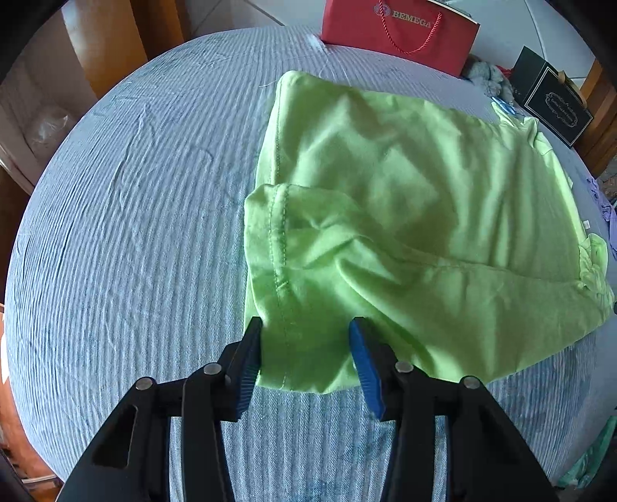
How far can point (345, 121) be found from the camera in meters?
0.17

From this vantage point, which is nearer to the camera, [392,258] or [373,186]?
[392,258]

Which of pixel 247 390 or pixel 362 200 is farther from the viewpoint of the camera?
pixel 362 200

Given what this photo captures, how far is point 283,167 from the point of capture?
0.16 meters

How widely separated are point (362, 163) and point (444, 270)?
9.4 centimetres

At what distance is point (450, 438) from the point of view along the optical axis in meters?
0.05

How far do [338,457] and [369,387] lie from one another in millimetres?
71

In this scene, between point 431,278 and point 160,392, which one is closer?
point 160,392

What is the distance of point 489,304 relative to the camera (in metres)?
0.12

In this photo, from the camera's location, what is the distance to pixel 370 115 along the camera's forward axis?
18.4cm

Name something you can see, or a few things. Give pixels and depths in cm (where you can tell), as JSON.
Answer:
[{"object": "lime-green T-shirt", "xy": [405, 201], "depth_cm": 15.0}, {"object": "blue striped bedsheet", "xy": [115, 231], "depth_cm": 14.8}, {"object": "black gift box", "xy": [551, 104]}, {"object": "red paper bag", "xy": [397, 34]}]

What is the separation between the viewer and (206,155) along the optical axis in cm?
17.4

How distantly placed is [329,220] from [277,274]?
0.04 m

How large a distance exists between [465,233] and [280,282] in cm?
13.6

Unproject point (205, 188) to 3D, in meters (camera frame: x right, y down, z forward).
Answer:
(-0.076, -0.057, 0.162)

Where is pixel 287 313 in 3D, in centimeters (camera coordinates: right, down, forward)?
(-0.9, 2.4, 11.2)

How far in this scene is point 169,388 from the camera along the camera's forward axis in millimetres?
67

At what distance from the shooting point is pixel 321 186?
150 mm
